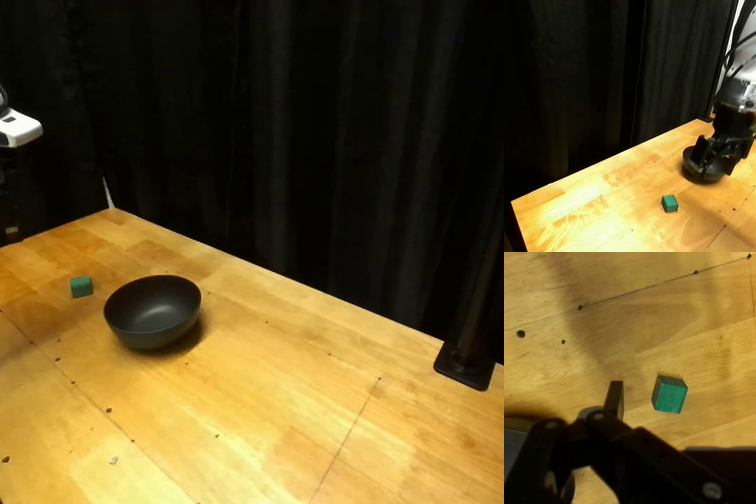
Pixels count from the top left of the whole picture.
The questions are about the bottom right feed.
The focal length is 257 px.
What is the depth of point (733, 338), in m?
0.352
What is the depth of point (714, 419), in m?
0.392
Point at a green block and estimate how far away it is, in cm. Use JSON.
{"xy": [671, 396], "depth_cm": 33.2}
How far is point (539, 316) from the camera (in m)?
0.309
